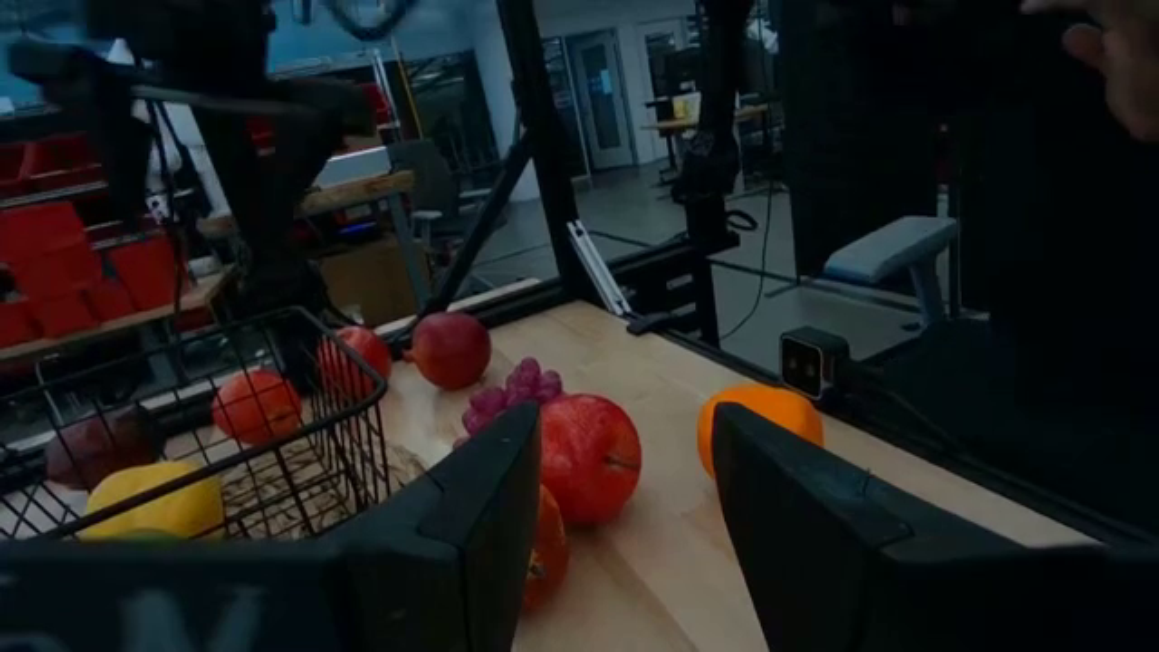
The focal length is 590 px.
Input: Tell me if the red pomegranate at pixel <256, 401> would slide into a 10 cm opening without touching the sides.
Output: yes
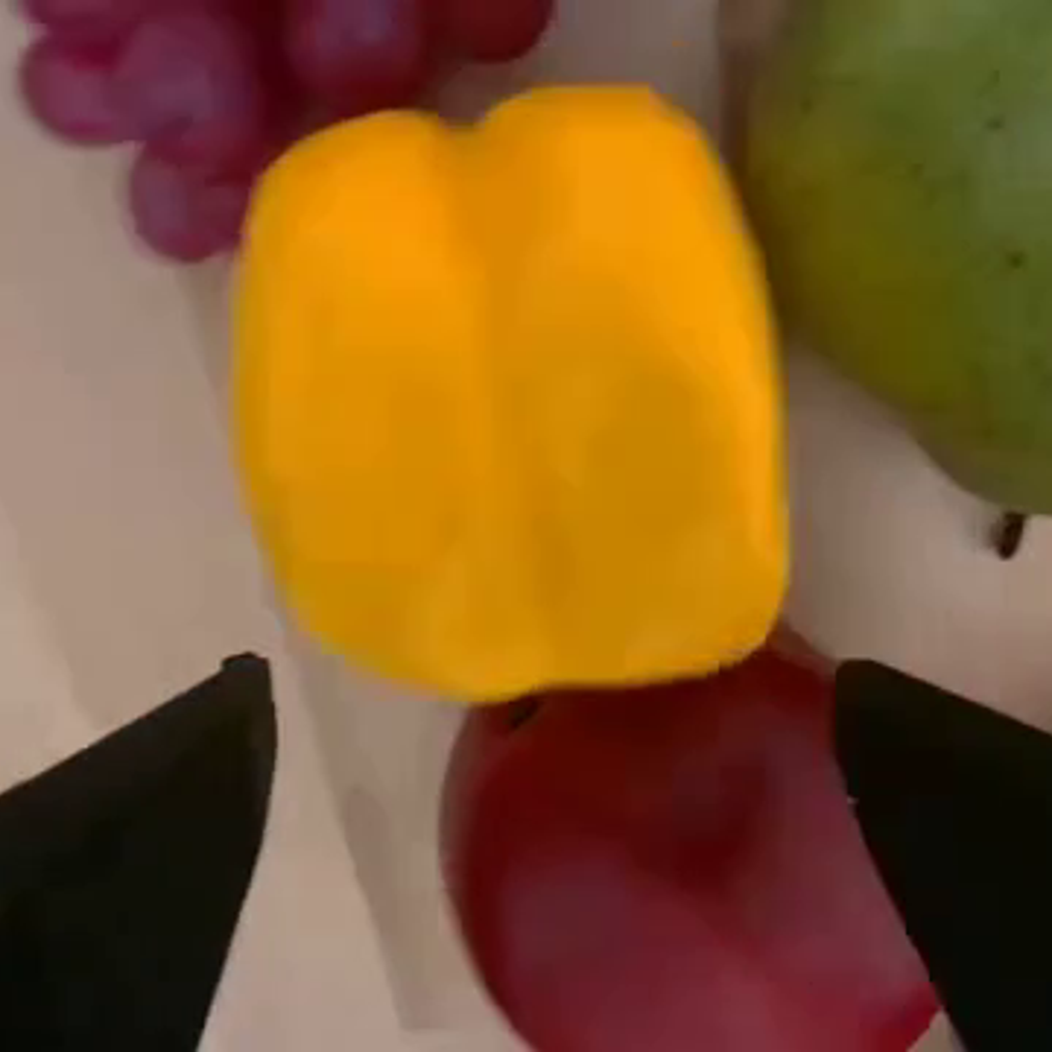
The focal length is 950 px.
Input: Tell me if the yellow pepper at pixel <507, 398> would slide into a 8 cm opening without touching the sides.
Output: yes
